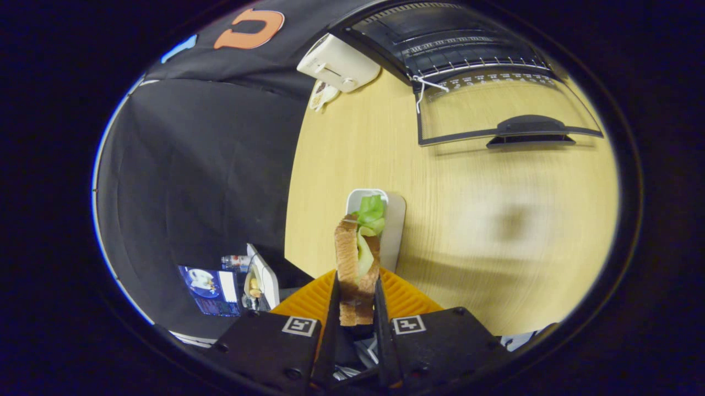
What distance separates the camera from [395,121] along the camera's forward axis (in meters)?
0.278

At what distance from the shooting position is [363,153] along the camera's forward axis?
324 mm

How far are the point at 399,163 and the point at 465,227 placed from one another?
0.146 metres

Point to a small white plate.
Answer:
(393,231)

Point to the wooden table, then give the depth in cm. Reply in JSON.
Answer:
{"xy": [495, 231], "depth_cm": 15.6}

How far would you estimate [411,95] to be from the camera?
0.832 feet

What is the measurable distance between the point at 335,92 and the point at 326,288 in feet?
1.666

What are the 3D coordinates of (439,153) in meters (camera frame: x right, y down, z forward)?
(0.113, -0.074, 0.220)

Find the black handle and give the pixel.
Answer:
(529,129)

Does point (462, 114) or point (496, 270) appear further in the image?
point (462, 114)

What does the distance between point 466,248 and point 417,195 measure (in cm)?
10.7

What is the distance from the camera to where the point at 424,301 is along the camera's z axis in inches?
3.31

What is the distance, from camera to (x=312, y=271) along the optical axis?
1.362ft

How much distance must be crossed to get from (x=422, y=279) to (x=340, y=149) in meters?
0.332

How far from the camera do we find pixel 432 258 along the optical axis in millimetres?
211

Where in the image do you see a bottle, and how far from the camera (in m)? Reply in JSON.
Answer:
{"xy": [236, 262], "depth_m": 0.810}

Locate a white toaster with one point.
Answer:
[339, 63]

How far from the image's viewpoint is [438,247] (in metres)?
0.208

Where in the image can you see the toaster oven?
[440, 38]

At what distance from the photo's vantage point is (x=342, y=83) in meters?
0.313

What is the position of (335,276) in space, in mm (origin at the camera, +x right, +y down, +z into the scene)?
(-17, 66, 123)

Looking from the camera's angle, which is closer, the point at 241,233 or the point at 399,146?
the point at 399,146

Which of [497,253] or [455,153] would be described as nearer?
[497,253]
